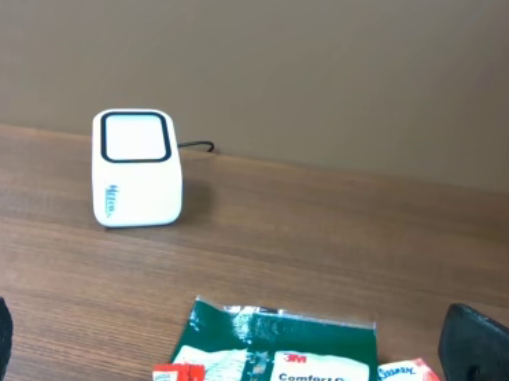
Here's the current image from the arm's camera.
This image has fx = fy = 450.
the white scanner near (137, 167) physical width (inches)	3.4
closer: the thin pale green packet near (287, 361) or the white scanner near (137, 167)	thin pale green packet
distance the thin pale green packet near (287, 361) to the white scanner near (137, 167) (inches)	9.3
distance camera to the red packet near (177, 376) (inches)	10.9
